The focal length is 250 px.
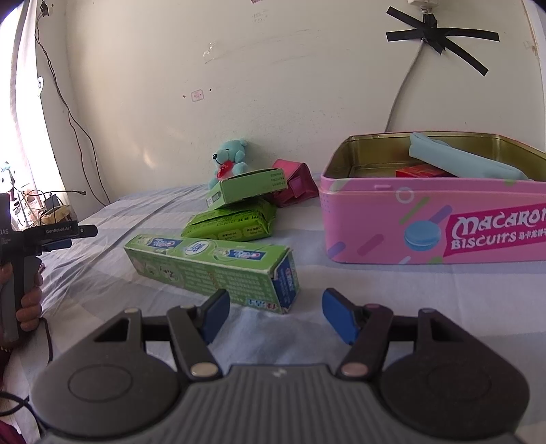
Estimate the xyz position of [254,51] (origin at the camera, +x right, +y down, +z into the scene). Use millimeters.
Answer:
(-51, -362, 402)

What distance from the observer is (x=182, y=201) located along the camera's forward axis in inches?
19.29

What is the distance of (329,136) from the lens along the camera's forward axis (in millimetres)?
452

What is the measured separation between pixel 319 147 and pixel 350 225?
32.9 centimetres

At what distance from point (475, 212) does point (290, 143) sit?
40.1 cm

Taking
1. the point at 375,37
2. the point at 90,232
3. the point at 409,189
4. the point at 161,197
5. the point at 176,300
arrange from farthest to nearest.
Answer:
the point at 161,197 → the point at 375,37 → the point at 90,232 → the point at 176,300 → the point at 409,189

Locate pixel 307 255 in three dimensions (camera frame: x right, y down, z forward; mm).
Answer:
(25, 18, 229)

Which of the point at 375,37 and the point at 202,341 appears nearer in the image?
the point at 202,341

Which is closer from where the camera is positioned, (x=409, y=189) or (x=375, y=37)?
(x=409, y=189)

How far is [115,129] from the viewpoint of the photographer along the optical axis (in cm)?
62.0

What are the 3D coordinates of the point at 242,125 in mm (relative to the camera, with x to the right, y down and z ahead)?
(-80, -233, 499)

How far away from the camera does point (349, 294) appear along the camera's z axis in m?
0.175

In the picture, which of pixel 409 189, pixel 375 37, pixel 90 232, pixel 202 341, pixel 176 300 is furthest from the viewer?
pixel 375 37

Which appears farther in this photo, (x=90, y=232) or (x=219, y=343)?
(x=90, y=232)

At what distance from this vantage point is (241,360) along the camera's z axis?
14.3 cm

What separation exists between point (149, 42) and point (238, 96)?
318mm

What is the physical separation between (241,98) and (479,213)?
1.564ft

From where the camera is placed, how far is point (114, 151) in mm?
666

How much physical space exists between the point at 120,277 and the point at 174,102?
452mm

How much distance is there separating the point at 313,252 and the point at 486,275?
0.510 feet

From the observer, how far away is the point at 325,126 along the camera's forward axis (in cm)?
44.5

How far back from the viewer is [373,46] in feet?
1.086

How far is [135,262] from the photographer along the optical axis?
25.1cm
